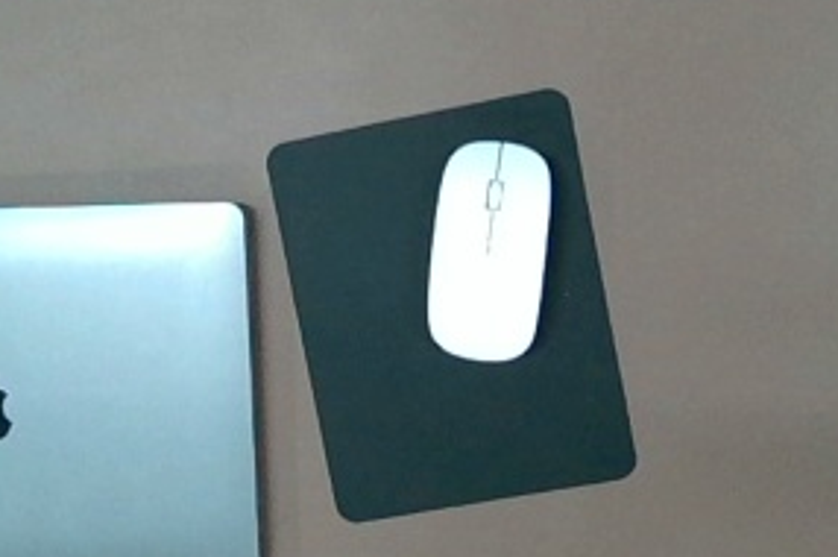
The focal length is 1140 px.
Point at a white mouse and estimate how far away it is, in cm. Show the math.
Position in the image: (499, 186)
Endpoints: (479, 358), (498, 142)
Span in the image = √((498 - 479)² + (358 - 142)²) = 217 px
Physical span ≈ 11.2 cm
Distance = focal length × physical span / span in the image = 1140 × 11.2 / 217 = 58.8 cm
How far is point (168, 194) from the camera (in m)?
0.614
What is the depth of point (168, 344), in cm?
61.1
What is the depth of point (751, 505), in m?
0.598
